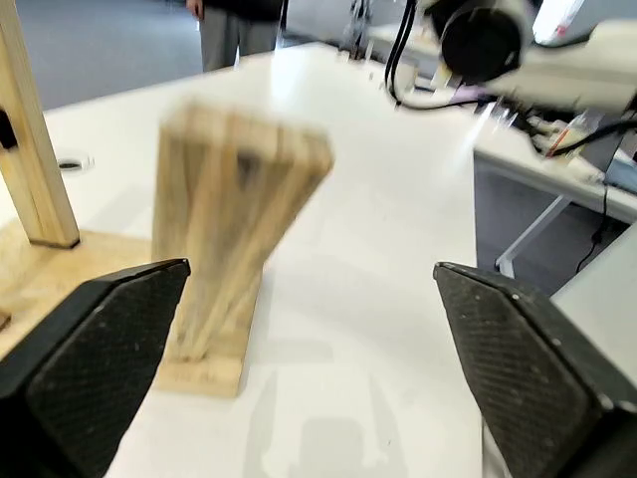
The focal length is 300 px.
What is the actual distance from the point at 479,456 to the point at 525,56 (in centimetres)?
32.7

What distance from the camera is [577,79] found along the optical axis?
0.849ft

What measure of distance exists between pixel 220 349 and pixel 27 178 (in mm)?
192

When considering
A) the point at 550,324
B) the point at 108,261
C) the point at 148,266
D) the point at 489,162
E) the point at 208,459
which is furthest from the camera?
the point at 489,162

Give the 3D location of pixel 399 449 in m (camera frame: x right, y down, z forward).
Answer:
(0.059, 0.140, 0.216)

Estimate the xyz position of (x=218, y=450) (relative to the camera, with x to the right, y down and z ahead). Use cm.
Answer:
(-6.2, 12.3, 19.0)

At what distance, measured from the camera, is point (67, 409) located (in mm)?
57

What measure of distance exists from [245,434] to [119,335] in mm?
162

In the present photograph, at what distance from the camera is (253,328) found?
0.836ft

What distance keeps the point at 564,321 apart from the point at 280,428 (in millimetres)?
195

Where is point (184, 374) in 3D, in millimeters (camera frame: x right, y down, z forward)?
(-93, 84, 212)

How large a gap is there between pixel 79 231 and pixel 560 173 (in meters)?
1.011

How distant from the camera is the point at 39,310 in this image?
220 mm

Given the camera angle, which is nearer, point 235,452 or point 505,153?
point 235,452

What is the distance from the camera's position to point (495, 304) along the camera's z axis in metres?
0.070

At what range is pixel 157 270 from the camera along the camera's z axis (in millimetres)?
84

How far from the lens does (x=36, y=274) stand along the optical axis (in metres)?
0.240

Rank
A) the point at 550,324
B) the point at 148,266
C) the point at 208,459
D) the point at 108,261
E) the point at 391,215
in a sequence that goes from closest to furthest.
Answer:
the point at 550,324 < the point at 148,266 < the point at 208,459 < the point at 108,261 < the point at 391,215

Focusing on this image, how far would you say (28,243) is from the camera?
260 mm

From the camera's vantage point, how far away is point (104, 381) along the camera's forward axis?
6.6 cm

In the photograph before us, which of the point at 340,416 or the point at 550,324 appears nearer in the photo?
the point at 550,324

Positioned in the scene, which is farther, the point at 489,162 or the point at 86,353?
the point at 489,162

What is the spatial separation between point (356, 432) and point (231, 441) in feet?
0.285
